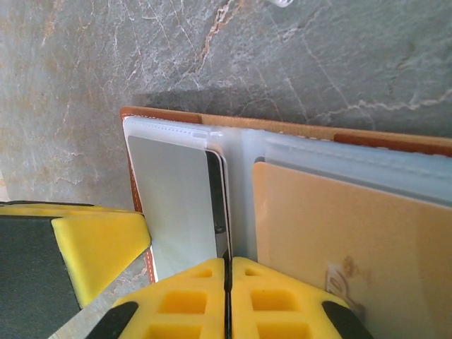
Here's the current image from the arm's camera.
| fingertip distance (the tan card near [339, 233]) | 4.5 cm |
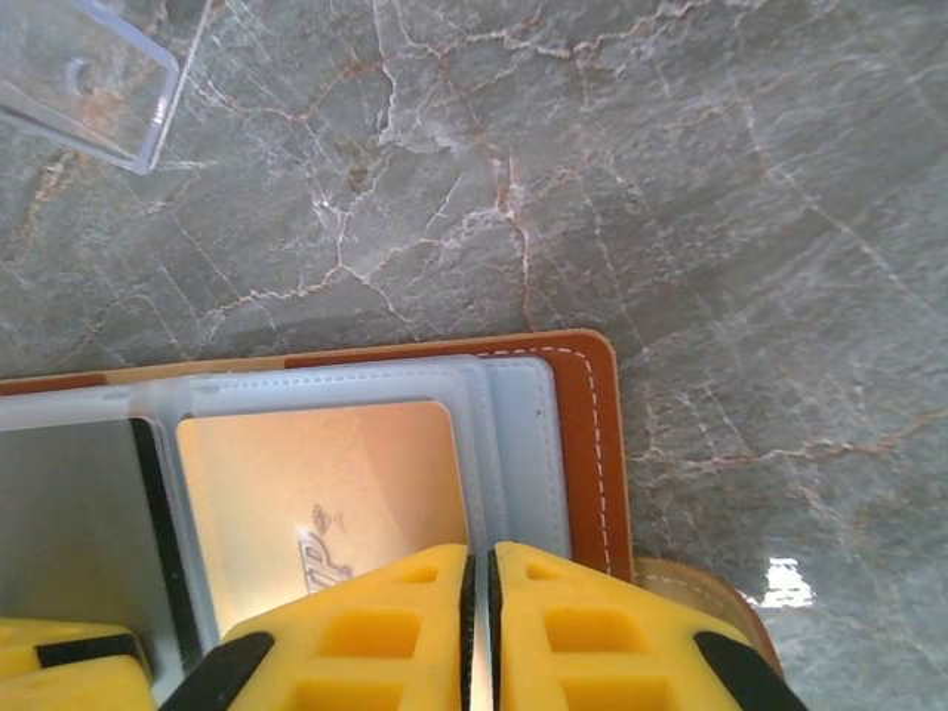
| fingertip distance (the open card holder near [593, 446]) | 2.7 cm |
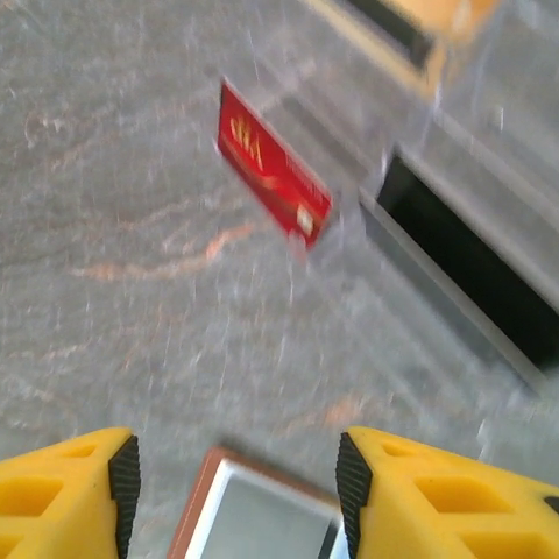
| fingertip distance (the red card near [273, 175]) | 16.2 cm |
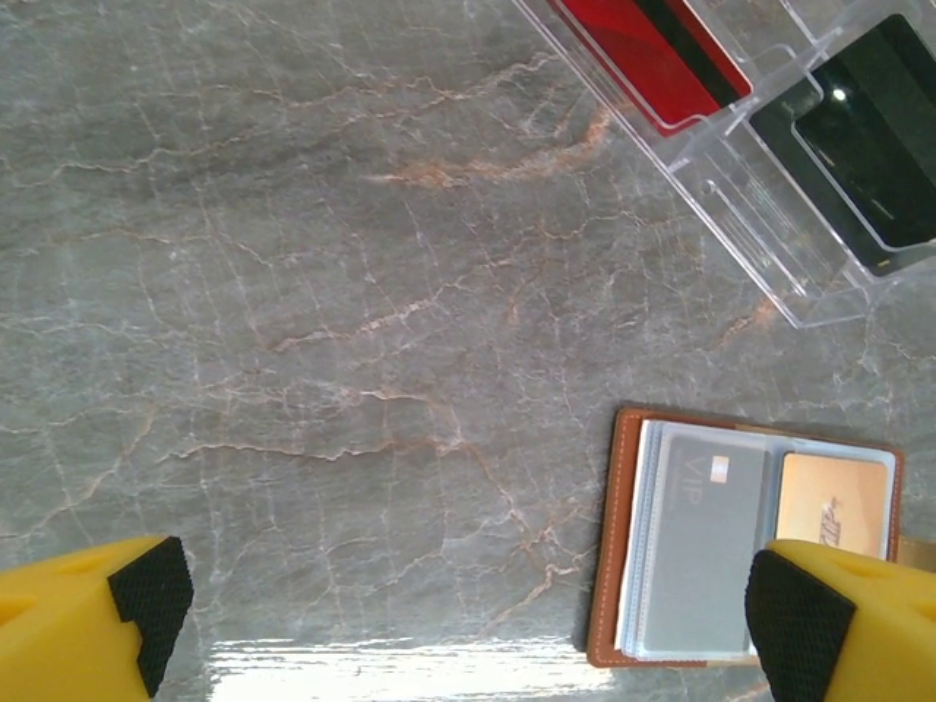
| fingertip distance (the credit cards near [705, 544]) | 18.1 cm |
